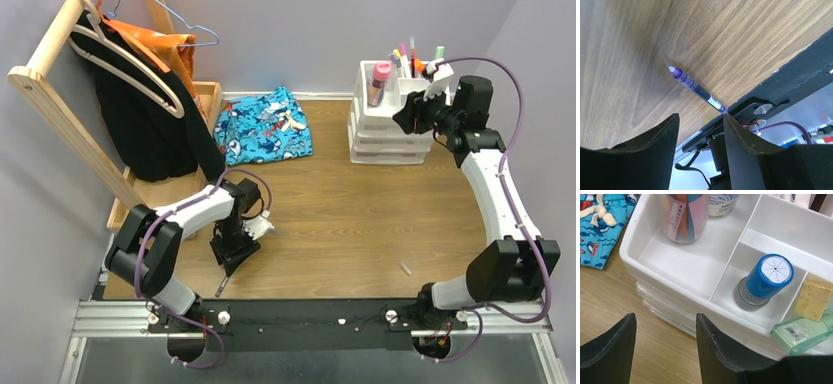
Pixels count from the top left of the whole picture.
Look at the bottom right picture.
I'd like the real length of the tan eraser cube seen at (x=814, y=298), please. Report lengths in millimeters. Around 36 mm, longest side.
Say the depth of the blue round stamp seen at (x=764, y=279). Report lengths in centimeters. The depth is 16.4 cm.
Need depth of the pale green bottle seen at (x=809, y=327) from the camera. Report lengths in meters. Its depth is about 0.182 m.
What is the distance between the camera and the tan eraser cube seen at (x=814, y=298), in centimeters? Maybe 18.3 cm.
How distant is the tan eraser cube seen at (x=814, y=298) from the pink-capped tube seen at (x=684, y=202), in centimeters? About 13.3 cm, straight-line.
